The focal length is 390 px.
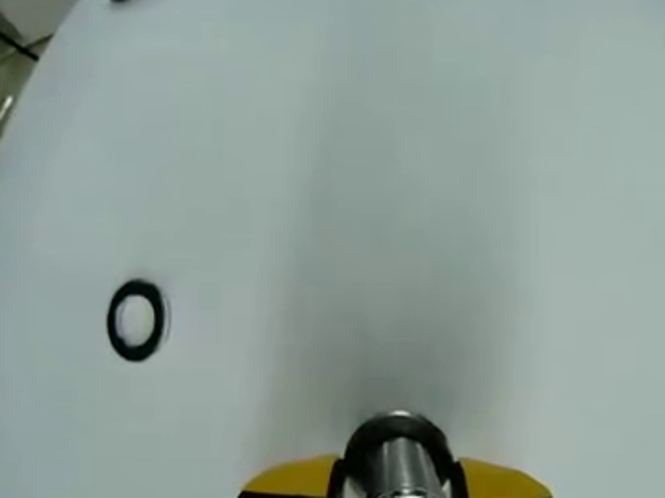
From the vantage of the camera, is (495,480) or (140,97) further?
(140,97)

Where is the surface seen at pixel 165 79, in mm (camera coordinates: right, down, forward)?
(-95, -96, 189)

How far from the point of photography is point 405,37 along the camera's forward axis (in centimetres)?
17.6

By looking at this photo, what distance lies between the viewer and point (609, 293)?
13.0 centimetres

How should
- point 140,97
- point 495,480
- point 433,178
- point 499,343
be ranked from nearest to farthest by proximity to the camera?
point 495,480 < point 499,343 < point 433,178 < point 140,97

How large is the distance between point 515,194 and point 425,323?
2.57 inches

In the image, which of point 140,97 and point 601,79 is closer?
point 601,79

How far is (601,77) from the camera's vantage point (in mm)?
159

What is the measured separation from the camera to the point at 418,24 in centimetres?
17.8

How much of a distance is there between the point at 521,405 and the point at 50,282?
0.230 m

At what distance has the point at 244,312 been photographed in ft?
0.486

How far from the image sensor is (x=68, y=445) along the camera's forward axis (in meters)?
0.143

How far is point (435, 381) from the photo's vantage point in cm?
13.2

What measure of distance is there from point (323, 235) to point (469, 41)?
127 millimetres

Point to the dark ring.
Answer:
(136, 317)

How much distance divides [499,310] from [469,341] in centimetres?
1.7

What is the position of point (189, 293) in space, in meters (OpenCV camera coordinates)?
(-0.059, 0.017, 0.153)

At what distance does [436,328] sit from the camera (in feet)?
0.449
